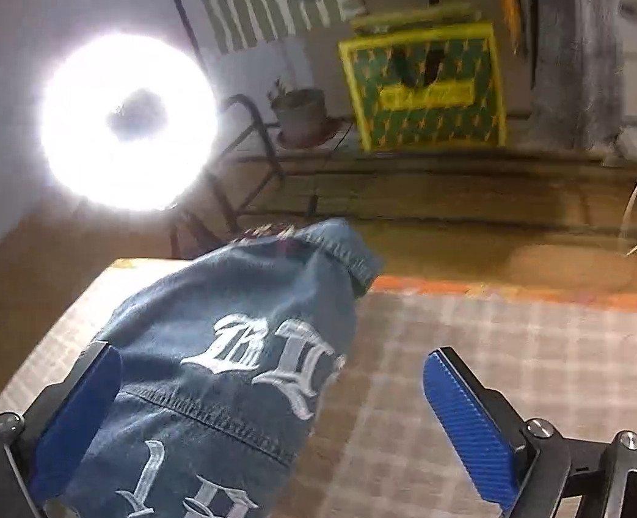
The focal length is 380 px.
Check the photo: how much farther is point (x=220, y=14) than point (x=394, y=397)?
47.0 centimetres
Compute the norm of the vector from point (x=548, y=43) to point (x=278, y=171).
99.3 centimetres
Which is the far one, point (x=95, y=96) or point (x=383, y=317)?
point (x=95, y=96)
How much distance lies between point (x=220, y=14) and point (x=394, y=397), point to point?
93.9 centimetres
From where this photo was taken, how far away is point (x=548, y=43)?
45.4 centimetres
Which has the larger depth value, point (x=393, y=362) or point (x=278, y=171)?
point (x=278, y=171)
